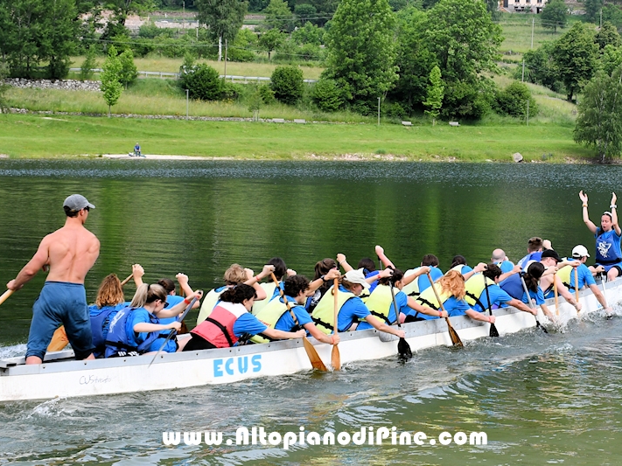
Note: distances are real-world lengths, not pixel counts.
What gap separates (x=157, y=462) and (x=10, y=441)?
1950 millimetres

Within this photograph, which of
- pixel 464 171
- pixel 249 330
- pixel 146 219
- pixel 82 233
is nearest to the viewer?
pixel 82 233

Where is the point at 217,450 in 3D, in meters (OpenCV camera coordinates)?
(-1.22, 2.83, 11.27)

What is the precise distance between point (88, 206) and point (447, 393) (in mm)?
6364

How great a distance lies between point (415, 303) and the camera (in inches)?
643

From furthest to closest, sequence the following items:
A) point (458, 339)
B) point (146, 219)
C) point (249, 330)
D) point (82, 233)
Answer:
1. point (146, 219)
2. point (458, 339)
3. point (249, 330)
4. point (82, 233)

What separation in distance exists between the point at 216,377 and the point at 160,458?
2630 millimetres

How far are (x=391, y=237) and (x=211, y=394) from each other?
18.4 m

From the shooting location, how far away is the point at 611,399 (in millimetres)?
13584

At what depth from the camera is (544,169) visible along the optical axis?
73.8m

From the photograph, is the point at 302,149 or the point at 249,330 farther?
the point at 302,149

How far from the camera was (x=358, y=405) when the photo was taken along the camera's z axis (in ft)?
43.2

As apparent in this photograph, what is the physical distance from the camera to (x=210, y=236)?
29730 mm

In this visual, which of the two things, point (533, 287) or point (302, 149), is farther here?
point (302, 149)

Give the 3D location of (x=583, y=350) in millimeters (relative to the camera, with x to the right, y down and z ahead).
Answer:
(5341, 2302, 16918)

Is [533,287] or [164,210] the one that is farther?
[164,210]

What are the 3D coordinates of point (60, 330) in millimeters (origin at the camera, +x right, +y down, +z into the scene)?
(-3993, 1550, 13885)

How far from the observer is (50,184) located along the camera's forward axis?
1788 inches

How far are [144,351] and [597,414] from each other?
22.6 feet

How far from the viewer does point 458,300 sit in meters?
17.0

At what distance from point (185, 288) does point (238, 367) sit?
2.07 metres

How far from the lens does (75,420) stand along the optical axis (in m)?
11.9

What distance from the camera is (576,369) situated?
1543 centimetres
